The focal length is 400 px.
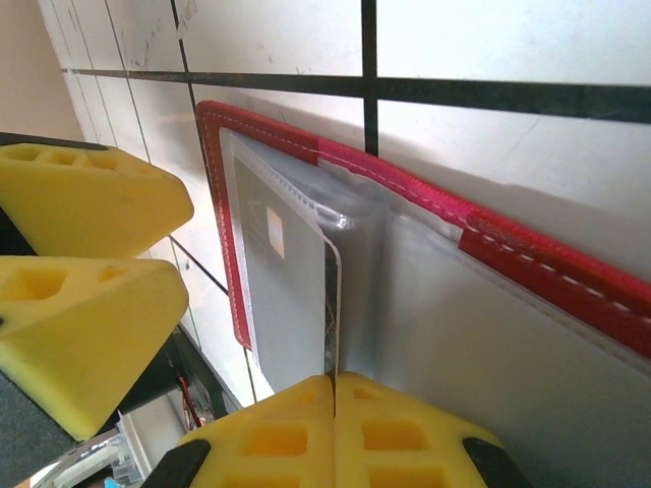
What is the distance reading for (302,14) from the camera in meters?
0.09

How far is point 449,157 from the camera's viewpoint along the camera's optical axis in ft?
0.22

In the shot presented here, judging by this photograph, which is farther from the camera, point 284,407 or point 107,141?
point 107,141

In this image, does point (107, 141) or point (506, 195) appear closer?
point (506, 195)

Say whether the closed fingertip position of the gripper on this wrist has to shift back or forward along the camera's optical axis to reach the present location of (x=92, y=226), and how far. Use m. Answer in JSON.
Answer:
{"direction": "forward", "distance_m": 0.043}

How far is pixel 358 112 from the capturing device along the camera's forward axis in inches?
3.18

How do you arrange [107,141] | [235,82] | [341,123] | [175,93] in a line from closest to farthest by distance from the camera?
1. [341,123]
2. [235,82]
3. [175,93]
4. [107,141]

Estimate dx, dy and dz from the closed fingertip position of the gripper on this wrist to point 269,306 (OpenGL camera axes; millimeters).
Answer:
(-19, 17, -27)

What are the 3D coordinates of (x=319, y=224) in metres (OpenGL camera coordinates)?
(-0.001, 0.005, -0.077)

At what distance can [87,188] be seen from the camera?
0.13m

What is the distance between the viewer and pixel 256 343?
14.7 centimetres

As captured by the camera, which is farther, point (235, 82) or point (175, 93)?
point (175, 93)

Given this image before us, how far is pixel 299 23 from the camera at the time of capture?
86 mm

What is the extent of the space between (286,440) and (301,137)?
0.06 meters

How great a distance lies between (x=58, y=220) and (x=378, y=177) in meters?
0.11

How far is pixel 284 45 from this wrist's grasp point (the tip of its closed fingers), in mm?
83

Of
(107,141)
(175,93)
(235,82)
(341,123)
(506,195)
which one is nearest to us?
(506,195)

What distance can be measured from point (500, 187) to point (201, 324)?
0.26 meters

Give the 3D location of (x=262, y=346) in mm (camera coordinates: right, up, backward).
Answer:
(-22, -34, -139)

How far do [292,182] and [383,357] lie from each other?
4.3 centimetres

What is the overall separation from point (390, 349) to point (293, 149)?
0.05 metres

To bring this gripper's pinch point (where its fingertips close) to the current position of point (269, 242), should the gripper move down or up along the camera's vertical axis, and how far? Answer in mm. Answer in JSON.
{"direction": "up", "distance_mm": 36}

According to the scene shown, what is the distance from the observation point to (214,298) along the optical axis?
227mm

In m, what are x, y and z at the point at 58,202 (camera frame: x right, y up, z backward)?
(-0.086, 0.015, -0.129)

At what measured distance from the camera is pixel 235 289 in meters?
0.16

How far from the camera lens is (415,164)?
0.07 m

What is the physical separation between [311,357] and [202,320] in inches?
7.55
